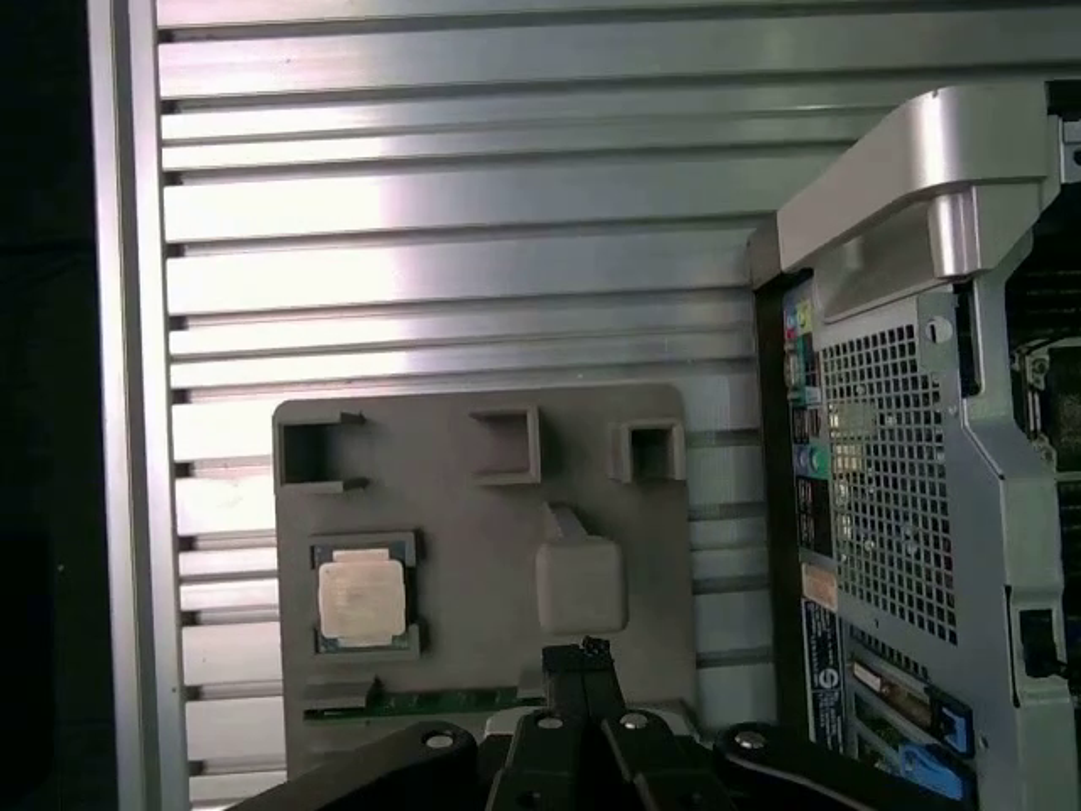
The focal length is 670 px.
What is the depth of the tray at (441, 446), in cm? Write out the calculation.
Actual size ≈ 21.9 cm
Edge pixels: (279, 589), (692, 568)
Size in the image = √((692 − 279)² + (589 − 568)²) = 414 px
Depth = focal length × actual size / size in the image = 670 × 21.9 / 414 = 35.4 cm
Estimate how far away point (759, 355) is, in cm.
35.0
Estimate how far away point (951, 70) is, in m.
0.37
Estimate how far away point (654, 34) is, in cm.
37.2
